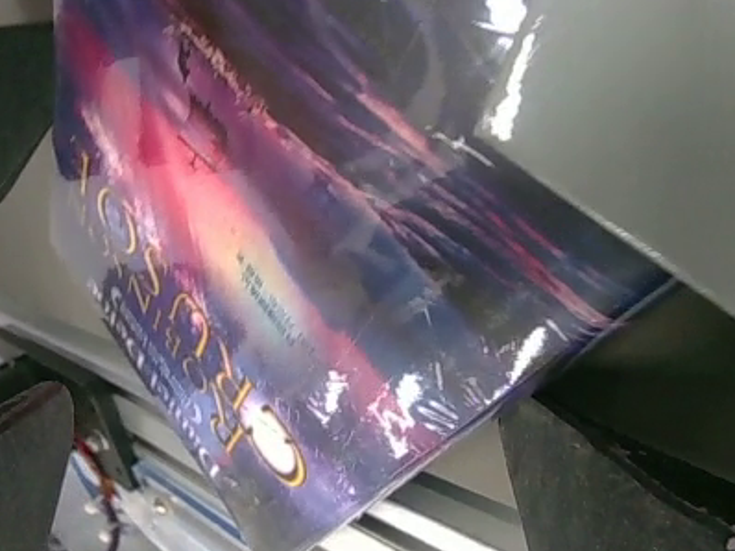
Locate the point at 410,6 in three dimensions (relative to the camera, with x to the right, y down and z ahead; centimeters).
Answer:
(0.6, -4.0, 11.1)

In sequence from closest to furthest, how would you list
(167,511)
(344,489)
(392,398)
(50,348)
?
(392,398), (344,489), (167,511), (50,348)

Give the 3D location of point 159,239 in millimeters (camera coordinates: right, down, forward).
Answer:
(-57, -10, 195)

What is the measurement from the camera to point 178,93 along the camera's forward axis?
0.162 m

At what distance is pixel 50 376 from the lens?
406 mm

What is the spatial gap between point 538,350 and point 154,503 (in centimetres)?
31.2

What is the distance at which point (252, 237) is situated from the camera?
161mm

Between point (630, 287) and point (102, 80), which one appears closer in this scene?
point (630, 287)

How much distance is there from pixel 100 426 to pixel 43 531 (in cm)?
26.6

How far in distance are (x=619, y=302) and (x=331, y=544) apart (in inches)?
6.67

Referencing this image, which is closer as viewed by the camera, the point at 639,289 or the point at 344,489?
the point at 639,289

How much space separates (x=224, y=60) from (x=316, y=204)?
36mm

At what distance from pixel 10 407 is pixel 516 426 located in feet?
0.312

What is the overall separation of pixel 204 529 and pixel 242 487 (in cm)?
13.9

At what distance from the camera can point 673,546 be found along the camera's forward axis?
0.284 feet

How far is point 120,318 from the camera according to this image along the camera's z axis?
0.238 m

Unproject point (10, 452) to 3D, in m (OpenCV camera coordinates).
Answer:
(-0.057, 0.028, 0.110)

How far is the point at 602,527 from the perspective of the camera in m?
0.106

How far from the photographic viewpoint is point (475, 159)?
0.112 meters

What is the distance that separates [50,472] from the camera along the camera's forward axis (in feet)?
0.422

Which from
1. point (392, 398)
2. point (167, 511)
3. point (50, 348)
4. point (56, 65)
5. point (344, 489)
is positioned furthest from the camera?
point (50, 348)

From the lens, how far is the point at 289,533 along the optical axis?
0.206 m

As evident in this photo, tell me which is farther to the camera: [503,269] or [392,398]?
[392,398]
